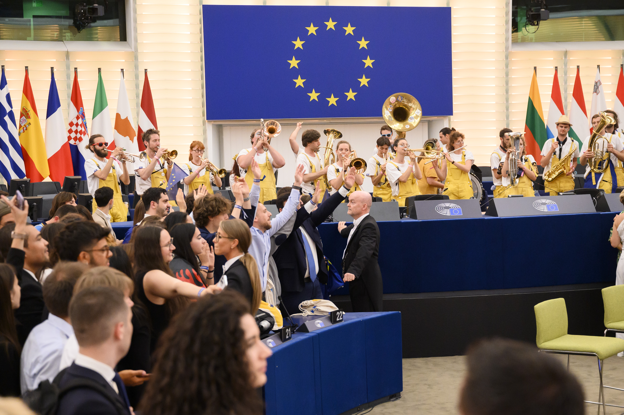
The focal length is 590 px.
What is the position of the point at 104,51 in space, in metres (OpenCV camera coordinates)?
(-4.36, -3.28, 12.47)

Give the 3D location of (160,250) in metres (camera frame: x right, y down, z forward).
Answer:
(-0.76, 0.21, 2.98)

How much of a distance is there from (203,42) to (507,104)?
7.04 metres

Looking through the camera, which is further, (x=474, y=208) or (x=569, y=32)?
(x=569, y=32)

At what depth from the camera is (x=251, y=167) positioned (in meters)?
6.95

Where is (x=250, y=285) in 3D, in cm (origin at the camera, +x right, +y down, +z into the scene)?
(-33, 42, 318)

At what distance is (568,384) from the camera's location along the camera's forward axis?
3.77 ft

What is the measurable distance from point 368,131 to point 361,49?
178cm

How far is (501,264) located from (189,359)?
530cm

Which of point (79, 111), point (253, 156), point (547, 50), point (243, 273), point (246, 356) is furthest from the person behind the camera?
point (547, 50)

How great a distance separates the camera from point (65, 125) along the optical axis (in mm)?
12305

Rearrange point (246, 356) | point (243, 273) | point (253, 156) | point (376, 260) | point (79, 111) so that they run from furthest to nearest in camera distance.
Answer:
point (79, 111) → point (253, 156) → point (376, 260) → point (243, 273) → point (246, 356)

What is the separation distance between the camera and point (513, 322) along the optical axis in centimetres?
617

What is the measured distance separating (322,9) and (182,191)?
713 centimetres

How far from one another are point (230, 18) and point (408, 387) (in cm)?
909

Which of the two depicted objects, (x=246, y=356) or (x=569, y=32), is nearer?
(x=246, y=356)

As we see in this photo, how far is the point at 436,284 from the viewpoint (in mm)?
6094

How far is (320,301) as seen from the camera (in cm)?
450

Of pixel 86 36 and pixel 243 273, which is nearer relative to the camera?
pixel 243 273

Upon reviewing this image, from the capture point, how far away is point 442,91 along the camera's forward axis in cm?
1277

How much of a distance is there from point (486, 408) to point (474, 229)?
203 inches

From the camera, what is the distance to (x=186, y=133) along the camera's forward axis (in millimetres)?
12812

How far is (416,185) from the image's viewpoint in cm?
806
